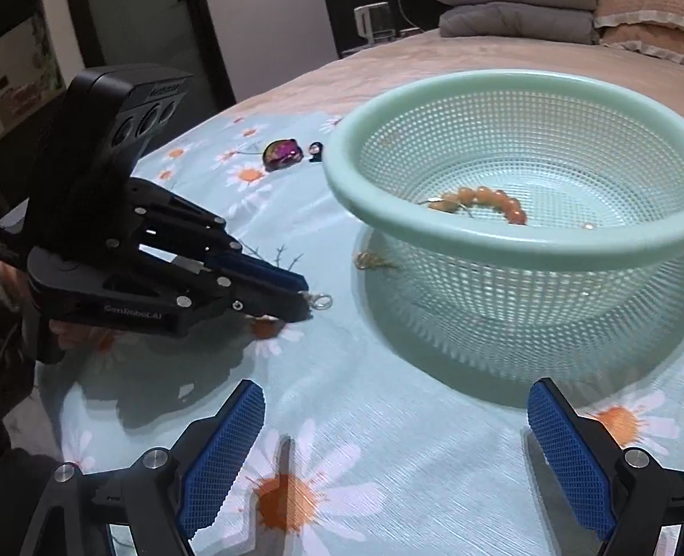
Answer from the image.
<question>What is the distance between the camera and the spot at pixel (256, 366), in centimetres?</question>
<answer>17.5 cm.</answer>
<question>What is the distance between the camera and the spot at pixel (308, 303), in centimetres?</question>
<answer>20.2 cm.</answer>
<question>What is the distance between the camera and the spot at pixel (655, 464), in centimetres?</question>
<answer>5.2 cm.</answer>
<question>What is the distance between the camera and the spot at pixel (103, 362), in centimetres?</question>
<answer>20.6 cm.</answer>
